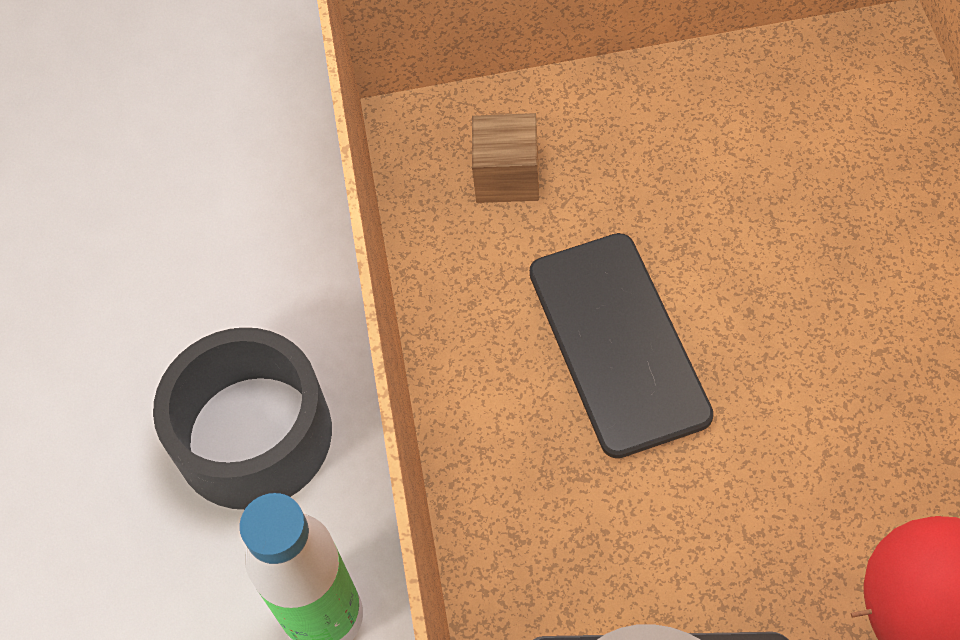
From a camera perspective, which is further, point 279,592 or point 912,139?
point 912,139

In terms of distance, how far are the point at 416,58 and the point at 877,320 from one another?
341 mm

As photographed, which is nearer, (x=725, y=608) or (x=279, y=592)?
(x=279, y=592)

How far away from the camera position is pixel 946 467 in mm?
755

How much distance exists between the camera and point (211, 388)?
804mm

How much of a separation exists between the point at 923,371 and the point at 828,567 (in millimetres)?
137

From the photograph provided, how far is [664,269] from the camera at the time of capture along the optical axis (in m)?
0.831

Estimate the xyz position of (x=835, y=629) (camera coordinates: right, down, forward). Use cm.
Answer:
(19.0, 16.5, 71.4)

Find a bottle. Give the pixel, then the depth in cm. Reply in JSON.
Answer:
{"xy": [299, 571], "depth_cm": 63.3}

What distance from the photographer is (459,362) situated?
80.8 cm

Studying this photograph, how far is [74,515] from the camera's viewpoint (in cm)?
78.0

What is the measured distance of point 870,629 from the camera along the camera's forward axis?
713 mm

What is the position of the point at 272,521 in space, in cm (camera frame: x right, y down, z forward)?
(-9.6, 9.3, 61.8)

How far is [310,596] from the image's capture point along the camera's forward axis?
649 mm

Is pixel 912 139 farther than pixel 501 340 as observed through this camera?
Yes

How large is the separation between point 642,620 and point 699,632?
0.101 feet

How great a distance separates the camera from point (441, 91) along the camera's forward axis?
91.2cm

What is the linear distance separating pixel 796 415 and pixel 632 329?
0.354 ft
